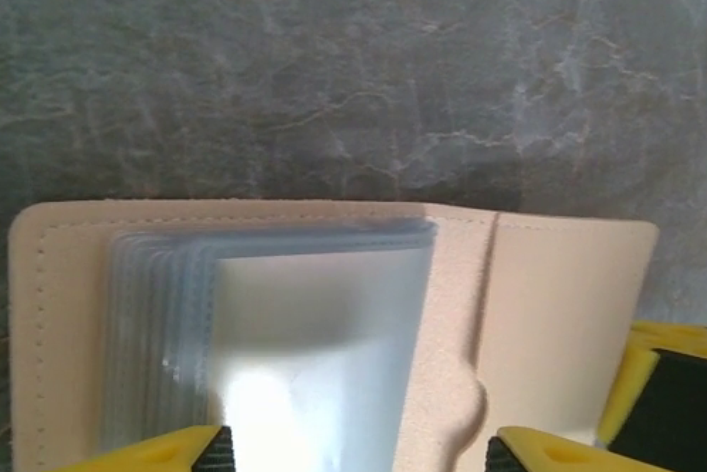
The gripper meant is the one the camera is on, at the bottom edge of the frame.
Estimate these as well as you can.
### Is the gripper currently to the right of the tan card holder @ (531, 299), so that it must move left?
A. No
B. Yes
A. No

